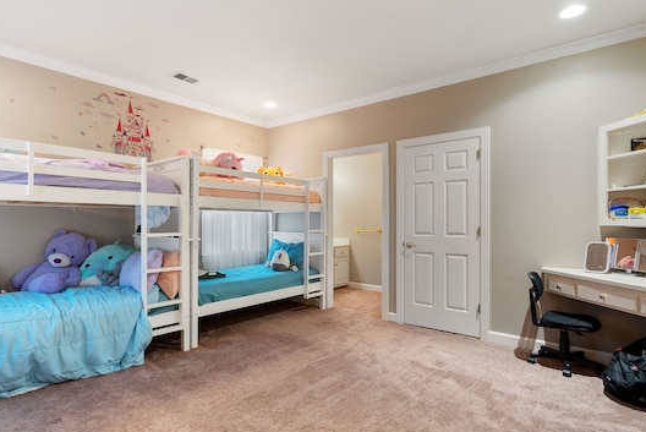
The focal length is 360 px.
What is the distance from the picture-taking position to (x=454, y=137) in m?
3.69

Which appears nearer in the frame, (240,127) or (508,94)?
(508,94)

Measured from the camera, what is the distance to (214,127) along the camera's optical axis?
15.3 ft

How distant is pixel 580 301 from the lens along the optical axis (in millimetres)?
3129

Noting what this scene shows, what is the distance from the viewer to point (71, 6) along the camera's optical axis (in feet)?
8.03

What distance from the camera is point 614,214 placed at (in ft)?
9.29

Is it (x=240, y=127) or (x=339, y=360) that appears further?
(x=240, y=127)

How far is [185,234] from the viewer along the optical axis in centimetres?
306

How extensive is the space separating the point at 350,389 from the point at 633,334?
7.38 feet

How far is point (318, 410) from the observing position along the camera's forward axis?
2.14m

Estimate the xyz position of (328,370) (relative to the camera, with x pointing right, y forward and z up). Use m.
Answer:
(0.04, 2.73, -1.17)

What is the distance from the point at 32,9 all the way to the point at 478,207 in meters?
3.94

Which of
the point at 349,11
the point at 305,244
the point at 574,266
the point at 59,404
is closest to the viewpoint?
the point at 59,404

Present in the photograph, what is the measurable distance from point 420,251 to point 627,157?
1855 millimetres

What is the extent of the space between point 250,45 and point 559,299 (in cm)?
342

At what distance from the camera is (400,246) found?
13.3 ft

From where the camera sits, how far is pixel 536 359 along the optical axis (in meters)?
3.04

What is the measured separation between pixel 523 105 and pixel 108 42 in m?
3.62

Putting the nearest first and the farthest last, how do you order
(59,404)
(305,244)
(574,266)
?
1. (59,404)
2. (574,266)
3. (305,244)

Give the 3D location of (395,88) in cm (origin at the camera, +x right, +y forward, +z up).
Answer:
(80, 406, 141)

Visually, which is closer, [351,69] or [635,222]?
[635,222]

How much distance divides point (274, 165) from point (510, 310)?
3.47 m

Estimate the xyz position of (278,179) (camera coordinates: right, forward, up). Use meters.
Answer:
(-0.51, 4.03, 0.41)
